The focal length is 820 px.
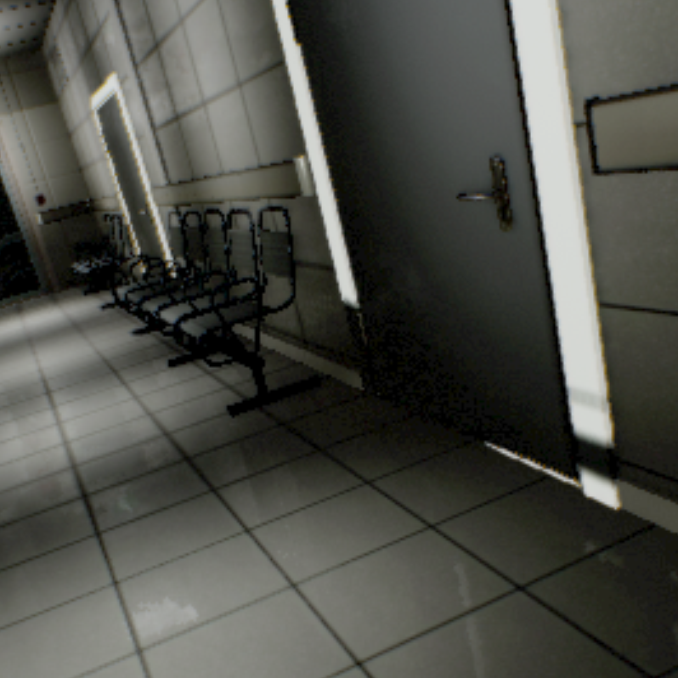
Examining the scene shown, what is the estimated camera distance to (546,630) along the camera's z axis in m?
1.98

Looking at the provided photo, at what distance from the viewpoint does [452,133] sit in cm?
275

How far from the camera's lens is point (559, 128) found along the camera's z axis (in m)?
2.25

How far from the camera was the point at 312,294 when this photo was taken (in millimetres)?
4572

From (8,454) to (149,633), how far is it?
2607 millimetres

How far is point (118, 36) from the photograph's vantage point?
6906 mm

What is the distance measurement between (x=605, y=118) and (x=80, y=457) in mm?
3205

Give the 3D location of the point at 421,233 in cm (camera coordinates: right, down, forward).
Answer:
(31, -38, 313)

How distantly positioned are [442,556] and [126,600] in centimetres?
106

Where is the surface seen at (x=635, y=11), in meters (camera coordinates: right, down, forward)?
(0.67, -0.73, 1.96)

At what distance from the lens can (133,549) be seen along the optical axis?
9.85 ft

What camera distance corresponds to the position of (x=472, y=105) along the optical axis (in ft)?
8.52

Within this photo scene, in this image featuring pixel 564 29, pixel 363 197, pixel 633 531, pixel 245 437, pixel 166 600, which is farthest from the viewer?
pixel 245 437

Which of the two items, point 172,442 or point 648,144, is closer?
point 648,144

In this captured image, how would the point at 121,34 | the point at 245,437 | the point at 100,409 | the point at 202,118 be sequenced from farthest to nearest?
the point at 121,34 → the point at 202,118 → the point at 100,409 → the point at 245,437

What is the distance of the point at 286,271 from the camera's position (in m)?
4.52

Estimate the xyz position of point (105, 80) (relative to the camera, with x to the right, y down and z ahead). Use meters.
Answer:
(-2.28, -2.45, 8.20)

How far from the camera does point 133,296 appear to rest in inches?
252

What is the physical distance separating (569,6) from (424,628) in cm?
163

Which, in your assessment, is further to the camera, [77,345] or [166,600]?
[77,345]

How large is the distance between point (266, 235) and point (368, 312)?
118cm

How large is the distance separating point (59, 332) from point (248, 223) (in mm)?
4177

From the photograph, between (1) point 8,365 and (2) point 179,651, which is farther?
(1) point 8,365
